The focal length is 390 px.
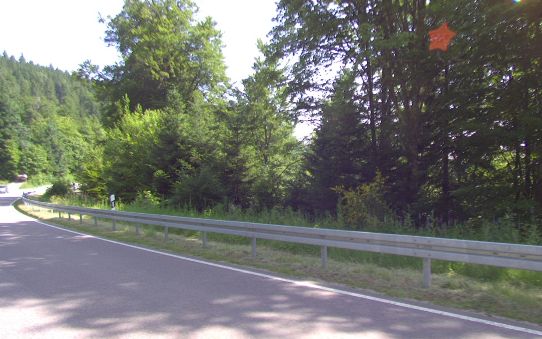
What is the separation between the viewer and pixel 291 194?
19.8 metres

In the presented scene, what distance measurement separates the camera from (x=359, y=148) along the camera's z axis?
678 inches

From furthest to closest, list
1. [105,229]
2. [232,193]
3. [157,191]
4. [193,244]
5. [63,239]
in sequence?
[157,191]
[232,193]
[105,229]
[63,239]
[193,244]

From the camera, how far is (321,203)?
18.2 meters

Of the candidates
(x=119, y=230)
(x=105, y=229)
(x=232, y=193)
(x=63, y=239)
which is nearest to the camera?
(x=63, y=239)

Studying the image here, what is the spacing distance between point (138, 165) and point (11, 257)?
18.7 metres

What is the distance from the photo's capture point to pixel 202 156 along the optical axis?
26.1 m

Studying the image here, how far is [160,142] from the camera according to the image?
95.3ft

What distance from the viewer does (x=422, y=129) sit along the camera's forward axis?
16.2 m

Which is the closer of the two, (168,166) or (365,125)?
(365,125)

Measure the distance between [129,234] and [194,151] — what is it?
38.5 ft

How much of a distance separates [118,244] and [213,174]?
29.6ft

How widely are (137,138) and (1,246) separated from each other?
18.7 metres

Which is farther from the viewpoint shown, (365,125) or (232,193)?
(232,193)

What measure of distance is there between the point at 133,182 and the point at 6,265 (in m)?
20.5

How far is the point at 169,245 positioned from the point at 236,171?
12022 mm

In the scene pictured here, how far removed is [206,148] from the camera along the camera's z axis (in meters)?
25.9

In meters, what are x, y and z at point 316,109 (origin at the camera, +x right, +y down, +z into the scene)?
(2.38, -2.98, 19.90)

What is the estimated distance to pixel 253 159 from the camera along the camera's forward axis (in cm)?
2356

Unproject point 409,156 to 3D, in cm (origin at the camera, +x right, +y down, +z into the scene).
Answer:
(591, -53, 1615)

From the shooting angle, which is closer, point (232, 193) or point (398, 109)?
point (398, 109)

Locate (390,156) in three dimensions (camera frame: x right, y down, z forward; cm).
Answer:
(508, -56, 1608)

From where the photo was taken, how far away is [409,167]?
15402 millimetres
